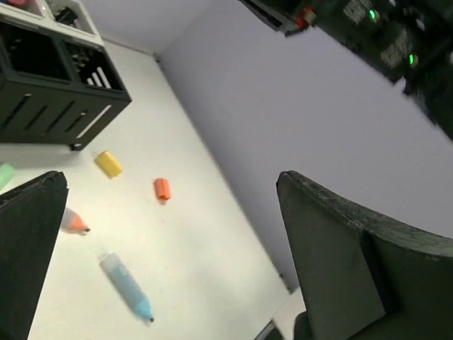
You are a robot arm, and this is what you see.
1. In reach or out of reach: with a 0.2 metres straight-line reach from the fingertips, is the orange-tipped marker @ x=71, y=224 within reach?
no
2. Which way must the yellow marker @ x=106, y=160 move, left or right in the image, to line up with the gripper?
right
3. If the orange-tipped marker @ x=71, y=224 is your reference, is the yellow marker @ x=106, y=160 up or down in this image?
up
